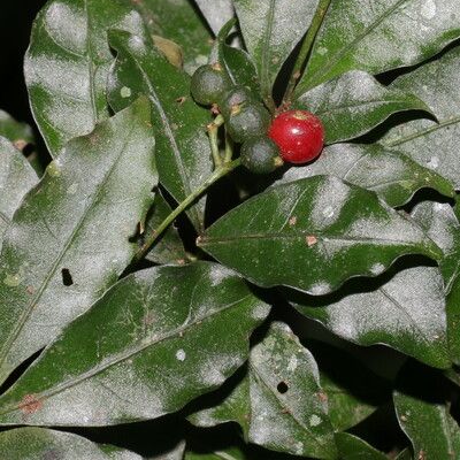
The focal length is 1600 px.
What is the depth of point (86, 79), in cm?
21.4
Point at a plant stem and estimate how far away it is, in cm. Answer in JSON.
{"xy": [315, 23], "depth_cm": 21.2}
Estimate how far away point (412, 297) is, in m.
0.20
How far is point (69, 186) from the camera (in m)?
0.20
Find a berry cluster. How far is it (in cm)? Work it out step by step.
Pixel: (258, 123)
Edge pixels: (192, 78), (313, 159)
Span in pixels = sqrt((313 - 192)**2 + (159 - 78)**2) = 146 px
Actual span ~ 1.8 cm
Depth = focal length * actual span / span in pixels = 1600 * 1.8 / 146 = 19.7 cm
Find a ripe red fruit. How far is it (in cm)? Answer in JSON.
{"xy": [297, 136], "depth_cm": 19.8}
